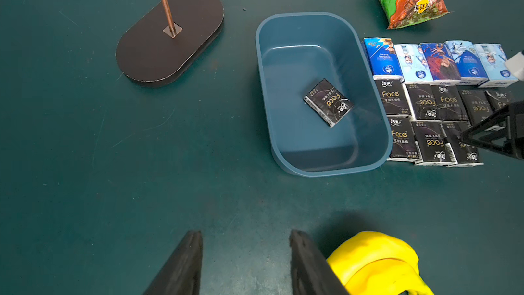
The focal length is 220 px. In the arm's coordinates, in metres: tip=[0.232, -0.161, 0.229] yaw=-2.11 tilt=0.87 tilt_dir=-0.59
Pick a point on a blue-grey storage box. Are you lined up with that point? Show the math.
Blue-grey storage box: at (309, 49)
Spot straight below the gripper: (237, 228)
Error right in the image ≈ 0.125 m
Error up in the image ≈ 0.278 m
Image right, in the arm's axes = (cos(yaw), sin(yaw)) = (cos(-2.11), sin(-2.11)) = (-0.513, -0.858)
Image up, in the arm's axes = (-sin(yaw), cos(yaw)) = (0.858, -0.513)
Move = error right × image right + error up × image up = 0.125 × (-0.513, -0.858) + 0.278 × (0.858, -0.513) = (0.174, -0.250) m
Goal = tip + move = (0.232, -0.161) + (0.174, -0.250) = (0.406, -0.411) m
Distance to move = √(0.174² + (-0.250)²) = 0.305 m
Lined up (within 0.02 m)? 0.305 ≥ 0.02, so no
